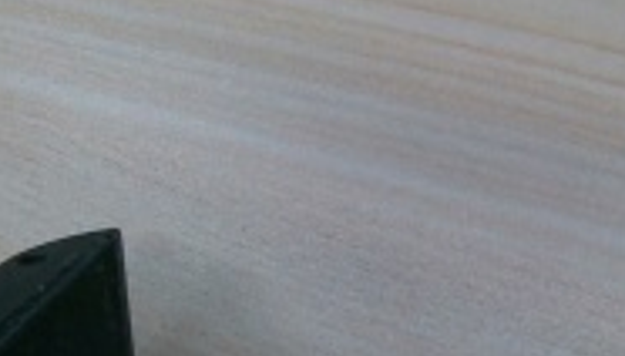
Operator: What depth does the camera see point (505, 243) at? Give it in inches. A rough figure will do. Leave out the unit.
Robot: 4
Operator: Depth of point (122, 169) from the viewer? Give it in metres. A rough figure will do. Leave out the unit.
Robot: 0.12
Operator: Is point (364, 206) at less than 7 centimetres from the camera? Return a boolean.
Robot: False
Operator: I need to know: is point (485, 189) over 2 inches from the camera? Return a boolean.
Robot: True
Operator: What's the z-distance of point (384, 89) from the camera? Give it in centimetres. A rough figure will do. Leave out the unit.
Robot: 12
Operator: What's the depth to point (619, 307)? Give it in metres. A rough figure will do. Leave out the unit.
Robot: 0.10
